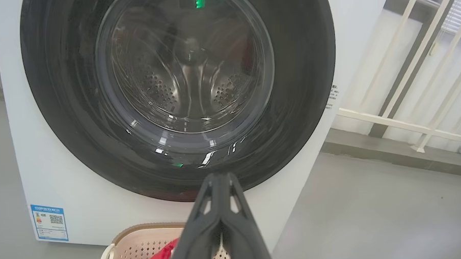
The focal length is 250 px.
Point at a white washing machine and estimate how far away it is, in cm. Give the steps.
Location: (180, 60)
Edge pixels: (6, 104), (338, 104)
Apparent span = 338 − 6 = 332 px
Physical span ≈ 60.5 cm
Depth = focal length × physical span / apparent span = 250 × 60.5 / 332 = 45.6 cm
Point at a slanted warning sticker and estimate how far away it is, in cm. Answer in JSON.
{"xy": [48, 217], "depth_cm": 54.5}
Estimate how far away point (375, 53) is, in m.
1.467
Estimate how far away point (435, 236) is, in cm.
100.6
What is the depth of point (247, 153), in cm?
49.2
